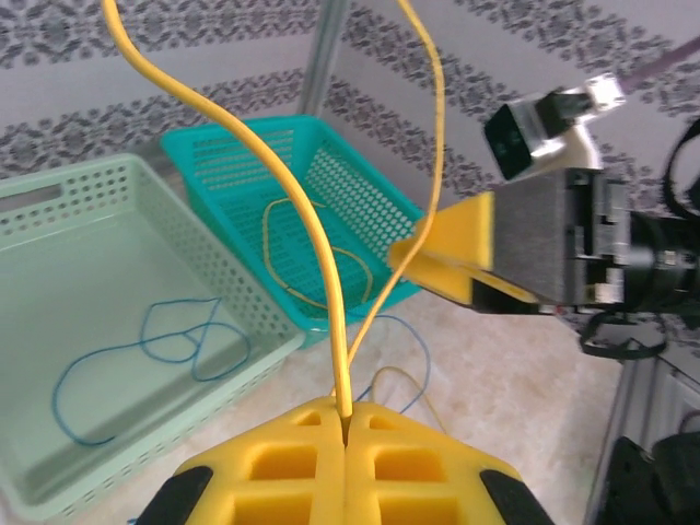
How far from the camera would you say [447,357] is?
569mm

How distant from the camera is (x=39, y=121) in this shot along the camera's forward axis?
19.74 inches

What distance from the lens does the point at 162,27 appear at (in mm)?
550

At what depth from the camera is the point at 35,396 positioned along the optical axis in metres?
0.393

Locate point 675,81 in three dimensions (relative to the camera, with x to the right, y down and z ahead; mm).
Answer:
(417, -232, 534)

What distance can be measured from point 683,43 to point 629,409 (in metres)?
0.478

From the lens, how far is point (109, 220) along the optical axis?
556mm

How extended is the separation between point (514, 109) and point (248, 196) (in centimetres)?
48.8

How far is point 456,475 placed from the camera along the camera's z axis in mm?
63

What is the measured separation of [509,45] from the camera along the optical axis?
2.058 ft

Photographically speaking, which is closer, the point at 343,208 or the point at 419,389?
the point at 419,389

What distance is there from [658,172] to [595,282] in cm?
51.5

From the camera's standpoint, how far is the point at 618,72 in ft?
1.849

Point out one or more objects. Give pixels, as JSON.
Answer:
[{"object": "yellow cable", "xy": [325, 263]}, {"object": "blue cable", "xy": [147, 349]}, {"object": "teal basket", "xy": [235, 142]}]

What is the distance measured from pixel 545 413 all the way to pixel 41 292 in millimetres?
617

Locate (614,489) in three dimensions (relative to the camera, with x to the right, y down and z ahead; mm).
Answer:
(310, 255, 486)

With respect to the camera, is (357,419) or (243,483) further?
(357,419)

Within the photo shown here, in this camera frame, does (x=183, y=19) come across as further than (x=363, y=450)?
Yes
